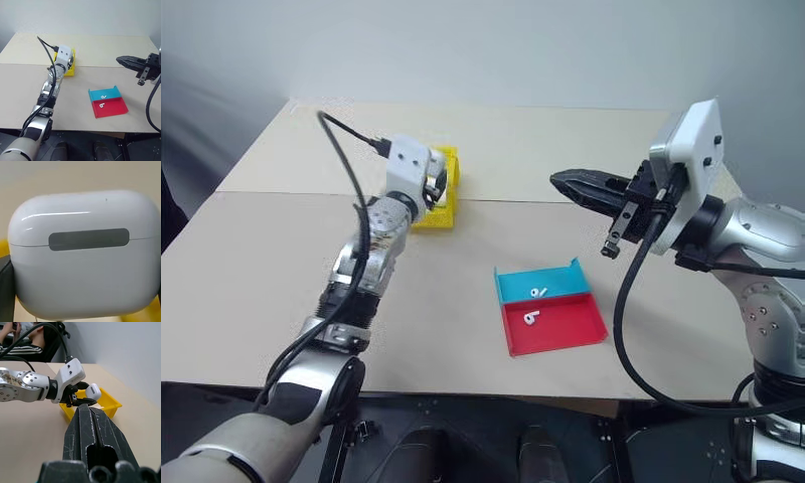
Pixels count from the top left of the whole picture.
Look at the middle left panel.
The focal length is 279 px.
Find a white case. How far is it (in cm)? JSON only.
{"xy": [85, 256], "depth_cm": 8.5}
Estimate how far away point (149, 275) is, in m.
0.087
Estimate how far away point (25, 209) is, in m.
0.084
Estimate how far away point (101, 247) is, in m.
0.084
